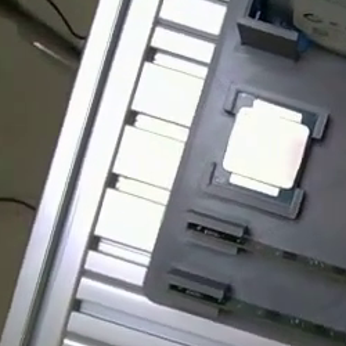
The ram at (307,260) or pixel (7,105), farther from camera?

Pixel (7,105)

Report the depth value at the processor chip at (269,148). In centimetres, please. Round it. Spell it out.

Thirty-one centimetres

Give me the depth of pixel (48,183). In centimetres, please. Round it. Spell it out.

Thirty-five centimetres

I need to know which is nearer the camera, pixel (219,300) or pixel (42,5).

Pixel (219,300)

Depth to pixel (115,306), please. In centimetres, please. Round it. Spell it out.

Thirty-four centimetres

